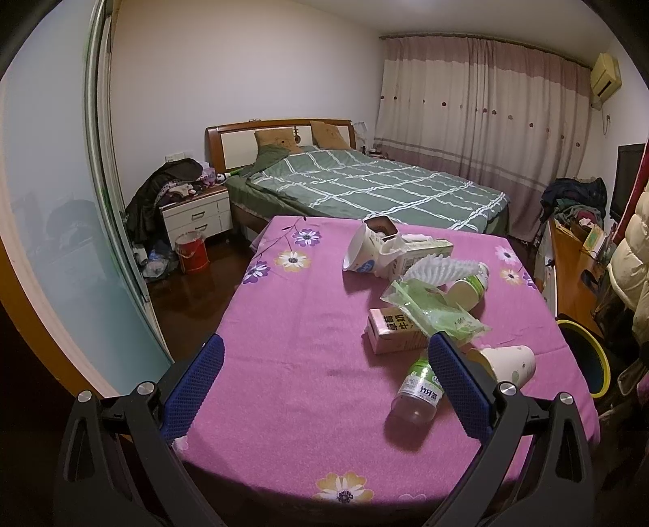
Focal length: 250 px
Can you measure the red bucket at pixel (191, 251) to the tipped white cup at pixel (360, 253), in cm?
roughly 161.8 centimeters
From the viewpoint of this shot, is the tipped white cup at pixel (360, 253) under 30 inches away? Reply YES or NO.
YES
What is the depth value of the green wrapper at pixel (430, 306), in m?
Its depth is about 0.283 meters.
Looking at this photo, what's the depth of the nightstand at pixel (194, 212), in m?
Depth: 1.743 meters.
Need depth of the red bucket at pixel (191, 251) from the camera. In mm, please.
Around 1657 millimeters.
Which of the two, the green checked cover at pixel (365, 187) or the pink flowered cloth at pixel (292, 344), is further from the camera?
I think the green checked cover.
